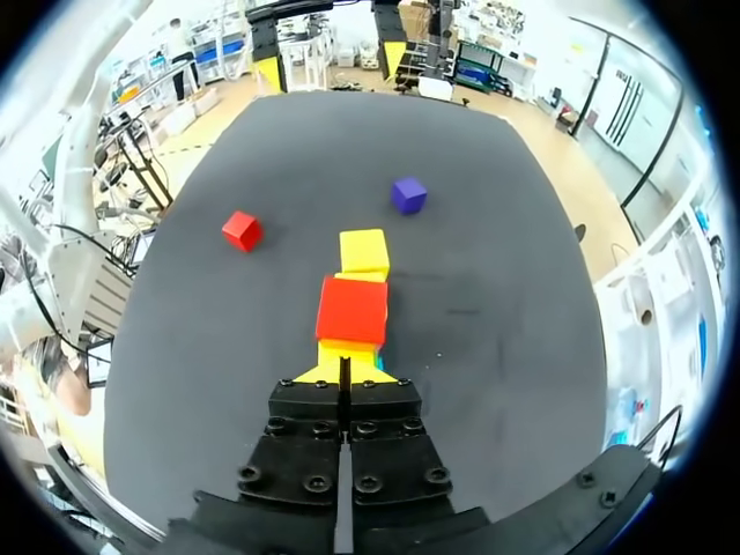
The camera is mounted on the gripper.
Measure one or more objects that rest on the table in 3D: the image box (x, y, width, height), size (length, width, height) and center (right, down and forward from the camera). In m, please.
1. purple cube: [392, 177, 35, 38]; [0.035, 0.033, 0.029]; [0.047, -0.096, 0.283] m

